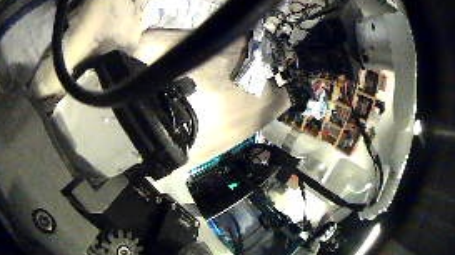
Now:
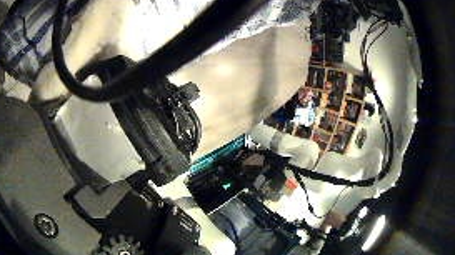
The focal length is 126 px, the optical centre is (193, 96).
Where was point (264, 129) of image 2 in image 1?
[275, 127]
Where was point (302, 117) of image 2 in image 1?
[314, 110]
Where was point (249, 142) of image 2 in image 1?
[259, 139]
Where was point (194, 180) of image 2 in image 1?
[197, 180]
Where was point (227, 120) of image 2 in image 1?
[238, 120]
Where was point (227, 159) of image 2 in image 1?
[235, 157]
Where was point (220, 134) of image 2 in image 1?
[229, 136]
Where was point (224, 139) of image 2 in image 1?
[232, 141]
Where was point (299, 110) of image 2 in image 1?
[311, 104]
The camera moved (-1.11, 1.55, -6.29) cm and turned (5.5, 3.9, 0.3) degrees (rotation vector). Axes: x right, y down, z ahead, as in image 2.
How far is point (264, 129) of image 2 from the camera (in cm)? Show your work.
In image 1: (275, 127)
Lens distortion: too large to triangulate
Estimated depth ≈ 51.0 cm
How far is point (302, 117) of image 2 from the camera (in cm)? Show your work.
In image 1: (314, 110)
Lens distortion: too large to triangulate
Estimated depth ≈ 127.0 cm
